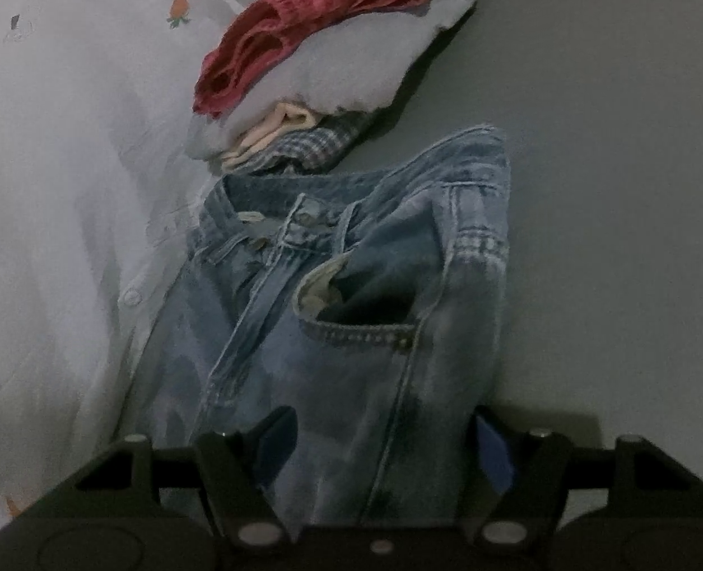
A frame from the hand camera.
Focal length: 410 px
Question: checking depth order, the jeans at column 355, row 286 or the white shirt at column 41, row 174 nearer the camera? Answer in a sentence.
Answer: Of the jeans at column 355, row 286 and the white shirt at column 41, row 174, the camera is closer to the jeans.

Question: Along the viewing direction, how far away is the table at column 657, row 202? Report lengths in cm. Answer in a sentence.
Answer: From where the picture was taken, the table at column 657, row 202 is about 12.5cm away.

Question: Please give distance of the table at column 657, row 202 from the jeans at column 355, row 286. Report lengths in cm. Answer in a sentence.
Answer: The Euclidean distance from the table at column 657, row 202 to the jeans at column 355, row 286 measures 15.0cm.

Question: Of the surface at column 429, row 509 and the surface at column 684, row 249, which has the smaller depth? Answer in a sentence.
Answer: Of the surface at column 684, row 249 and the surface at column 429, row 509, the one nearer the lens is the surface at column 684, row 249.

Question: Between the surface at column 497, row 452 and the surface at column 613, row 219, which is at greater depth? Answer in a sentence.
Answer: Seen from the camera, of the surface at column 497, row 452 and the surface at column 613, row 219 the further one is the surface at column 613, row 219.

Question: Give me the depth of the surface at column 227, row 402. Report lengths in cm. Answer in a sentence.
Answer: In this image, the depth of the surface at column 227, row 402 is roughly 27.7cm.

